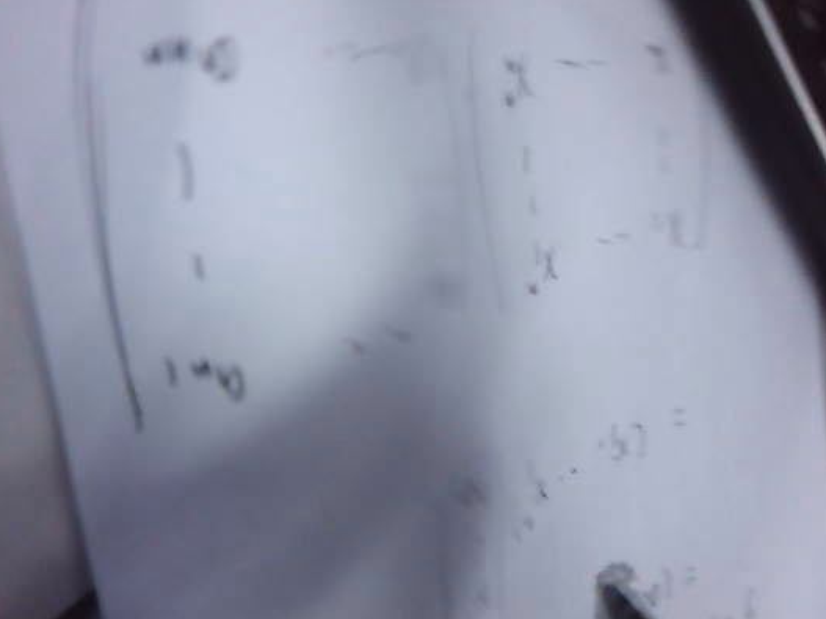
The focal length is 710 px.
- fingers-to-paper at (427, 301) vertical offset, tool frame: Up 3.1cm.
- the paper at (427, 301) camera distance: 10.2cm.
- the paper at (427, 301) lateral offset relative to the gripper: Right 0.9cm.
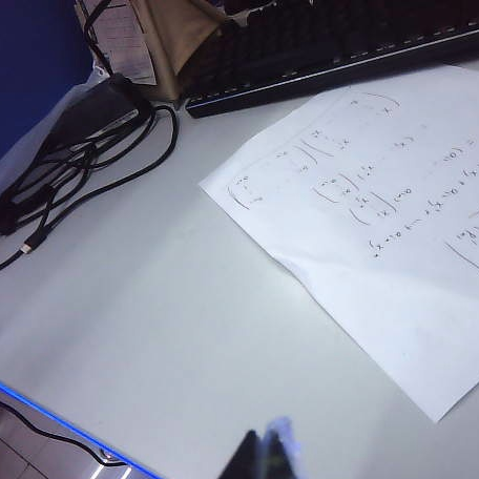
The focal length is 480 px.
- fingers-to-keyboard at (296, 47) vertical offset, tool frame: Up 1.2cm.
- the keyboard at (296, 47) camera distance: 43.3cm.
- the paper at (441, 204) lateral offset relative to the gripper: Right 8.3cm.
